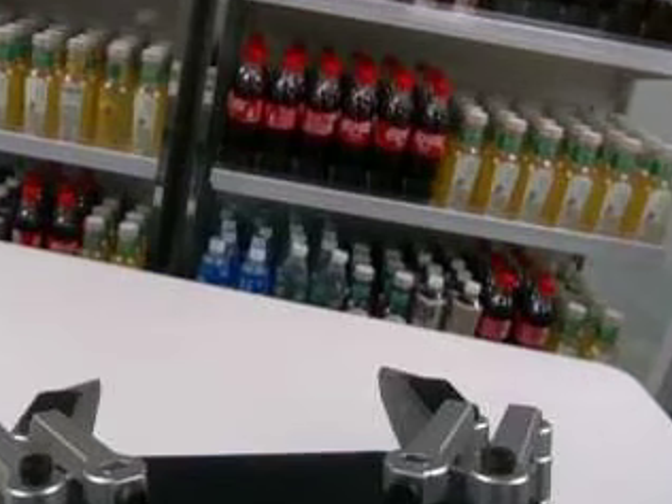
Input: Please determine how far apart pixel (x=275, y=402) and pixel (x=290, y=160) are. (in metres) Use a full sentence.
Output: The 3D distance between pixel (x=275, y=402) and pixel (x=290, y=160) comes to 0.93 m.
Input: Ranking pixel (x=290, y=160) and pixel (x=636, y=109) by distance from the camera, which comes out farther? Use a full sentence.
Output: From the camera's viewpoint, the farther of pixel (x=290, y=160) and pixel (x=636, y=109) is pixel (x=636, y=109).
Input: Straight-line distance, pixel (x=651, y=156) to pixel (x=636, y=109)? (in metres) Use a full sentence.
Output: The Euclidean distance from pixel (x=651, y=156) to pixel (x=636, y=109) measures 0.30 m.
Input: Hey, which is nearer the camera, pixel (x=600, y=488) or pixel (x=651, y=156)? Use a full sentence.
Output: From the camera's viewpoint, the closer of pixel (x=600, y=488) and pixel (x=651, y=156) is pixel (x=600, y=488).
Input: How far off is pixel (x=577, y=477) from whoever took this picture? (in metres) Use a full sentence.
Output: Pixel (x=577, y=477) has a depth from the camera of 0.51 m.
